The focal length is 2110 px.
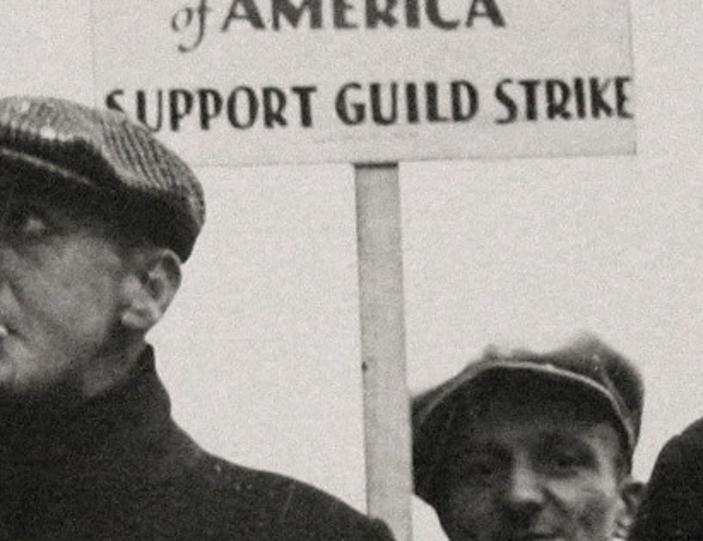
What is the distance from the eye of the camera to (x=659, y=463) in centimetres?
221

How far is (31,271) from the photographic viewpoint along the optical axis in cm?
247

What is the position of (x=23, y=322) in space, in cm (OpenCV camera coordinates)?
(-38, 6, 245)

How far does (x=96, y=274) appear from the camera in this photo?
2503 millimetres

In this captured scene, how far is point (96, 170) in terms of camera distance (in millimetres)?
2456

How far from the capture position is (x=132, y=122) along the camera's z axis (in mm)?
2543

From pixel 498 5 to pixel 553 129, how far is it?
0.54ft

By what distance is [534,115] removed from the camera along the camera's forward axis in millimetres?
2590

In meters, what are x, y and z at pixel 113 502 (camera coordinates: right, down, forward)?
(-0.27, 0.26, 2.39)

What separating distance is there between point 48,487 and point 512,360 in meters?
0.67

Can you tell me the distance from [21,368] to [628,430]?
0.81 m

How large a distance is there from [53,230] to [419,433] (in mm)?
578

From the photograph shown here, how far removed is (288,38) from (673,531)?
0.81m

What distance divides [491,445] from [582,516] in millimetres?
153

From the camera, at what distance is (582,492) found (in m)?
2.71

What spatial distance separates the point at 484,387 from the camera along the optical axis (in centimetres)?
275

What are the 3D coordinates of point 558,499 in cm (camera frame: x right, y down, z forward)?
(26, 29, 269)

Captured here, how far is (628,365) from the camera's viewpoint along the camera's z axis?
2.79 meters
